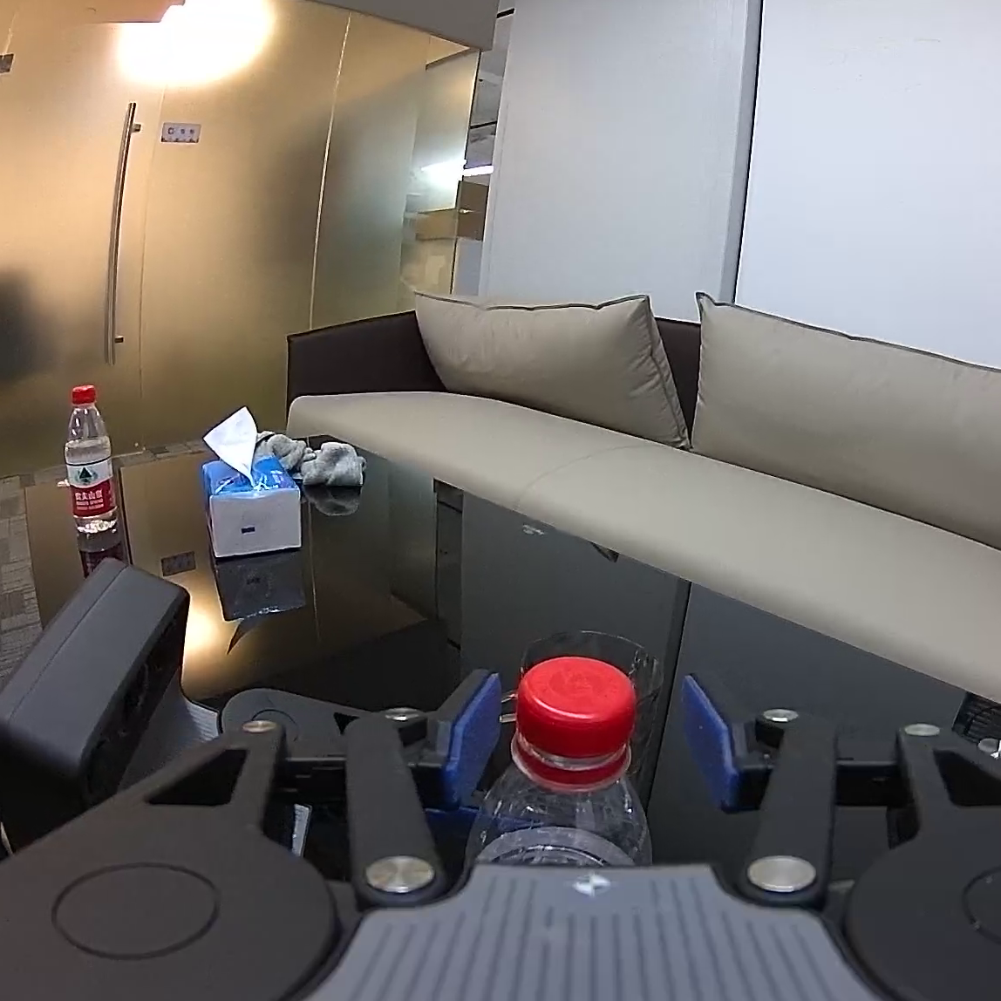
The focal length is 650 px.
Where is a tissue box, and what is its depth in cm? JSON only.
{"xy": [255, 515], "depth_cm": 64.1}
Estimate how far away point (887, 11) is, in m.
1.206
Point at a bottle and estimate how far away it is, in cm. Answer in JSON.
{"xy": [90, 448], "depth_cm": 61.7}
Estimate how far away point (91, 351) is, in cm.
225.3
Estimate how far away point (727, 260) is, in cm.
175.0
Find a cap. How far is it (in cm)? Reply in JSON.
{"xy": [575, 704], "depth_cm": 13.8}
